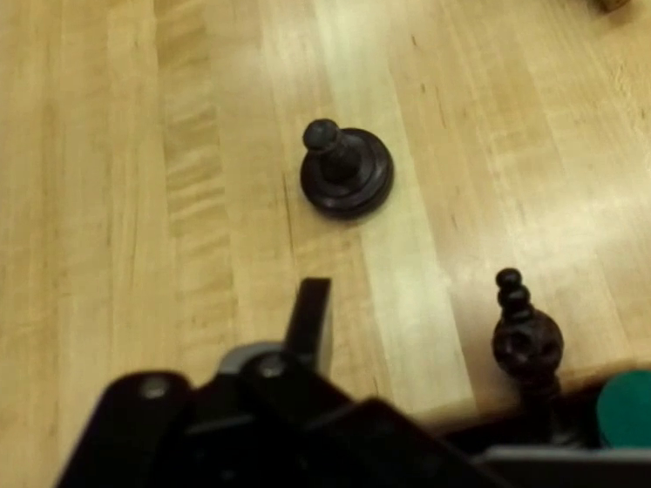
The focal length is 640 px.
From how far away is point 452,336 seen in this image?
0.220m

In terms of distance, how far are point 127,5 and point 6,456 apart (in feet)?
0.699

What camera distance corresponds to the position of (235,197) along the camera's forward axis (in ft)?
0.882

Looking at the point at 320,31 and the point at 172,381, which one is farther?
the point at 320,31

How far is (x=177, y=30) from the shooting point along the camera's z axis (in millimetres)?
311

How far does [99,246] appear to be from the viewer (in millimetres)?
284

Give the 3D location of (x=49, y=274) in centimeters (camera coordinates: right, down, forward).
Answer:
(-11.7, 1.3, 28.8)

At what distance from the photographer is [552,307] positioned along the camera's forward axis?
21.1 centimetres

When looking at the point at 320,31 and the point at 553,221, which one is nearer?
the point at 553,221

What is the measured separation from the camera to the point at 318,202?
0.242 metres

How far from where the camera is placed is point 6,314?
0.288m

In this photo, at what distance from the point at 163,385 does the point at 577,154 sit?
0.175 metres

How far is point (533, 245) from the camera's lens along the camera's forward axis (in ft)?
0.722

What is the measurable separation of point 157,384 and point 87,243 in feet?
0.638

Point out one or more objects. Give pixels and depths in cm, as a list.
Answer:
- green disc [647,410]: 18.6 cm
- bench [139,268]: 27.3 cm

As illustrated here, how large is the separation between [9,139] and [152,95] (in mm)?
77

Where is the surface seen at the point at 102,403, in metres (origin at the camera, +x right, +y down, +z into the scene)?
(-0.035, 0.025, 0.106)

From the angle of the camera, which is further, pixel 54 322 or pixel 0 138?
pixel 0 138
